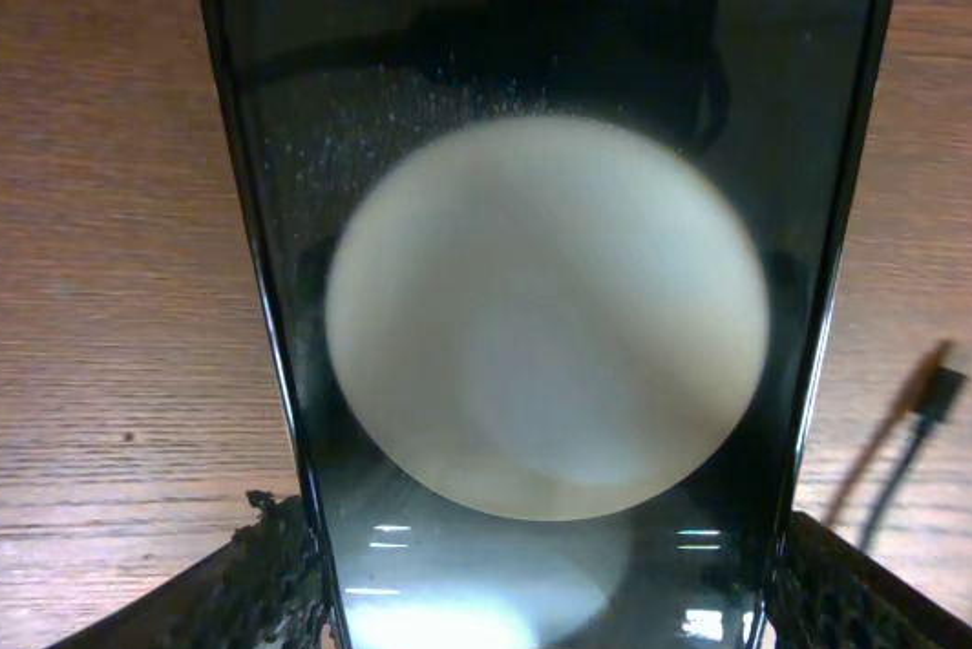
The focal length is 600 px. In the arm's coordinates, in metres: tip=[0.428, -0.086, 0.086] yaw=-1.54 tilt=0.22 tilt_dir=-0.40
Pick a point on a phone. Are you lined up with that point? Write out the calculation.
Phone: pixel (733, 79)
Spot straight below the gripper: (552, 540)
Offset right in the picture ≈ 0.019 m
Offset up in the picture ≈ 0.067 m
Picture right, in the arm's axes = (cos(yaw), sin(yaw)) = (cos(-1.54), sin(-1.54)) = (0.031, -1.000)
Picture up, in the arm's axes = (-sin(yaw), cos(yaw)) = (1.000, 0.031)
Move = offset right × picture right + offset up × picture up = 0.019 × (0.031, -1.000) + 0.067 × (1.000, 0.031) = (0.068, -0.017) m
Target = tip + move = (0.428, -0.086) + (0.068, -0.017) = (0.496, -0.103) m
Distance to move = √(0.068² + (-0.017)²) = 0.070 m
Lined up (within 0.02 m)? 0.070 ≥ 0.02, so no
